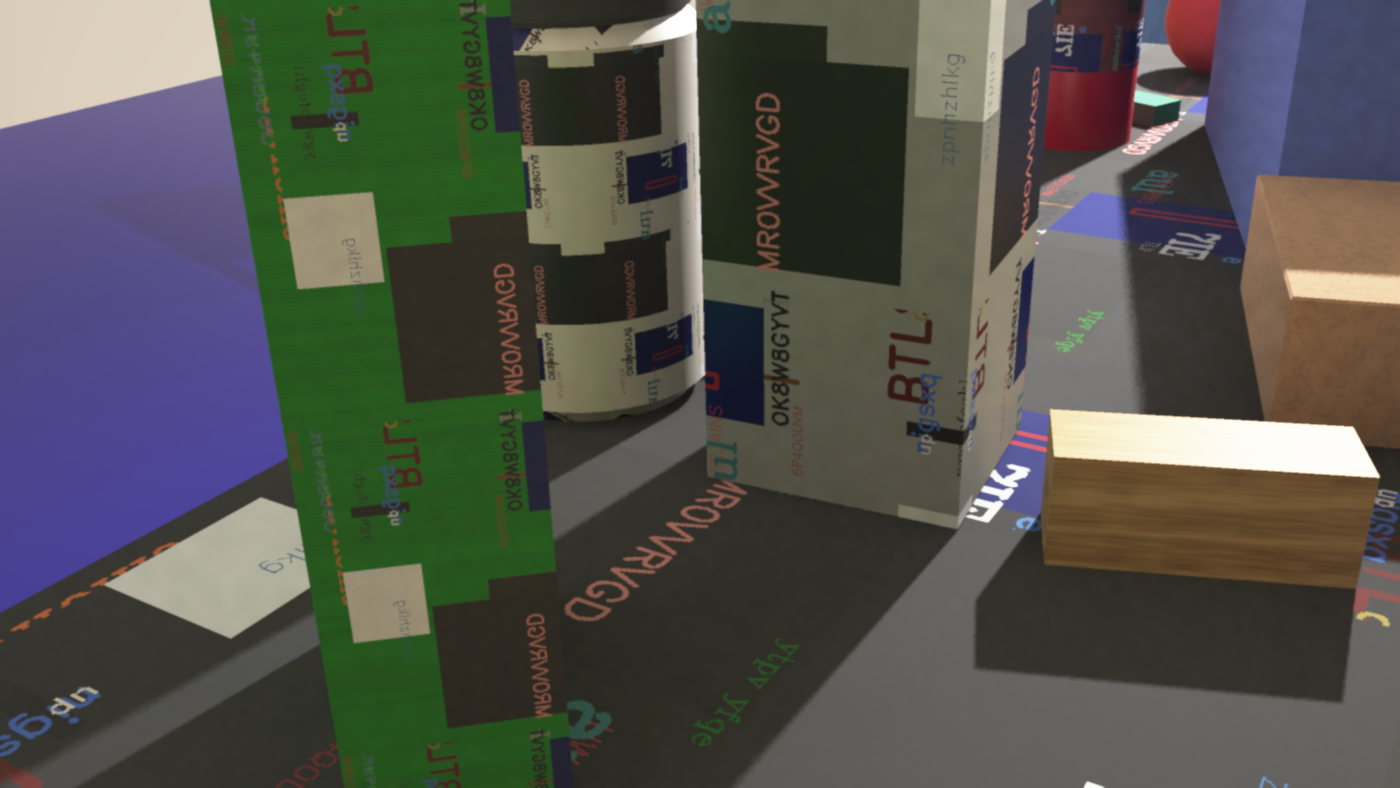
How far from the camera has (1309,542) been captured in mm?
330

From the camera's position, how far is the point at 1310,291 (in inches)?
15.37

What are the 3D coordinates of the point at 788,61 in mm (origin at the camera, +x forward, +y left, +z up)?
(331, -21, 81)

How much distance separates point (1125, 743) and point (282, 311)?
0.190 m

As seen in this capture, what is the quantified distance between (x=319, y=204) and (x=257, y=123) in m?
0.014

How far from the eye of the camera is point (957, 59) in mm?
312

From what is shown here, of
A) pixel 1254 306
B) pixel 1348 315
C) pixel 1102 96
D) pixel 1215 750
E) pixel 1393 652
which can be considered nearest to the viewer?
pixel 1215 750

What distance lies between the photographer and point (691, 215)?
41.4 cm

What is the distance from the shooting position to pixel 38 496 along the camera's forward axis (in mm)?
2238

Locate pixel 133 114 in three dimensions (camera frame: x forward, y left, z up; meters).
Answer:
(4.732, 1.965, 0.969)

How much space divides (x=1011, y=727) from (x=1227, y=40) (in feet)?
1.628

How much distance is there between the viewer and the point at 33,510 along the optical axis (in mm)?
2196

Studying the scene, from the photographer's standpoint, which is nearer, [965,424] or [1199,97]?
[965,424]

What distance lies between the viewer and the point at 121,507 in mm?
2197

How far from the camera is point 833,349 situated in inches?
14.04

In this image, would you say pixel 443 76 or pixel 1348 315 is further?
pixel 1348 315

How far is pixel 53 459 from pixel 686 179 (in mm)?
2252

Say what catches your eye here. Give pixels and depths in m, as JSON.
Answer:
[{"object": "block", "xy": [1207, 497], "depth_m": 0.330}]
